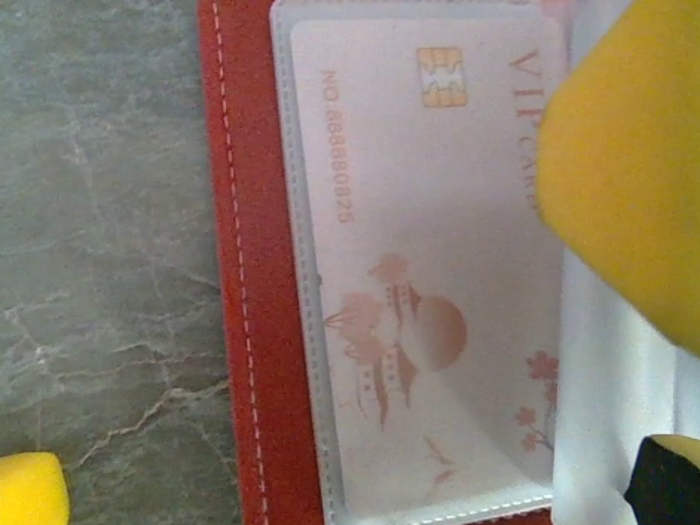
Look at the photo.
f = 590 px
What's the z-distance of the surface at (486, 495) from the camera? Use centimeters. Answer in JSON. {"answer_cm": 10.5}
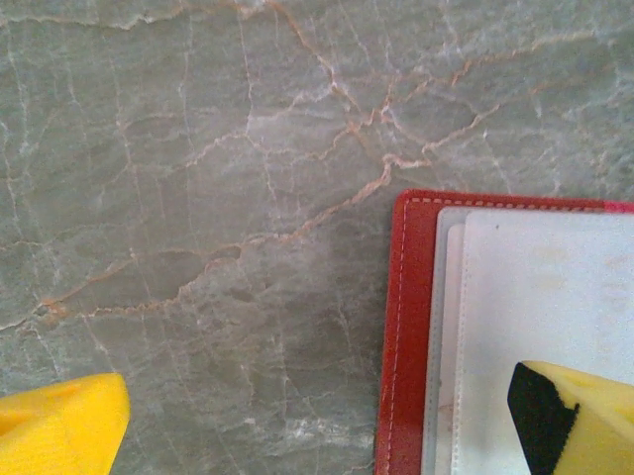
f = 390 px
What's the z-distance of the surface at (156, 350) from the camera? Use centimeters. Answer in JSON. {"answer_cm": 13.0}
